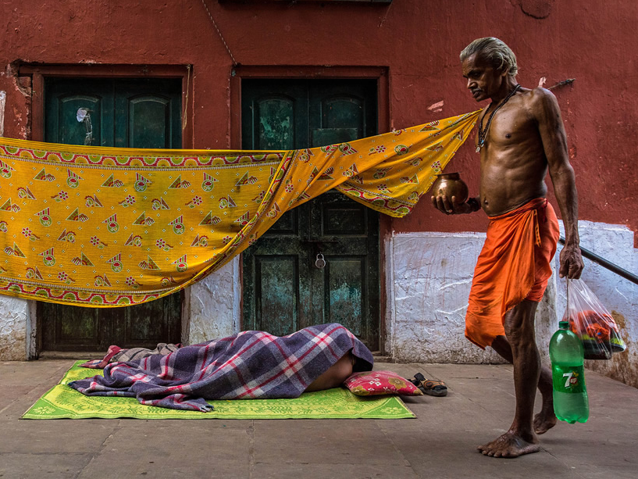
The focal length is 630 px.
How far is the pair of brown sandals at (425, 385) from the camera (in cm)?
405.5
